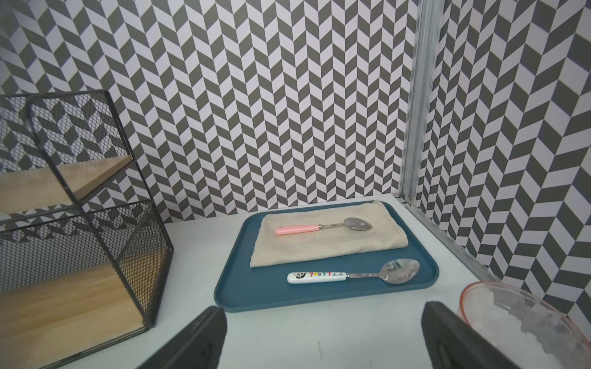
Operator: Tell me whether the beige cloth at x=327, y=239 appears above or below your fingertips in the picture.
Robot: The beige cloth at x=327, y=239 appears above the fingertips in the picture.
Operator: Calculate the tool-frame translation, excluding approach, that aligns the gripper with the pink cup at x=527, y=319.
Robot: Jog 181 mm to the right and 76 mm down.
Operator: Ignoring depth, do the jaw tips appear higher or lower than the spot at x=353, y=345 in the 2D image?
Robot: The jaw tips are higher in the 2D image.
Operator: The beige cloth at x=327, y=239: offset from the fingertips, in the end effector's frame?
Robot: In the end effector's own frame, reaching the beige cloth at x=327, y=239 takes a move of 34 mm to the right, 142 mm down and 226 mm forward.
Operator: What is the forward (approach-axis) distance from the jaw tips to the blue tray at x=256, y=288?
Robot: The blue tray at x=256, y=288 is 139 mm ahead.
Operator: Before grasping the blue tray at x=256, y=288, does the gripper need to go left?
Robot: yes
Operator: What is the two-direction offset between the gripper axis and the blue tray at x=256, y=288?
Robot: In the gripper's own frame, pointing the fingers straight at the blue tray at x=256, y=288 calls for a shift of 72 mm to the left and 154 mm down.
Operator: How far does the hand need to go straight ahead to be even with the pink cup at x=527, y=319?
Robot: Close to 47 mm.
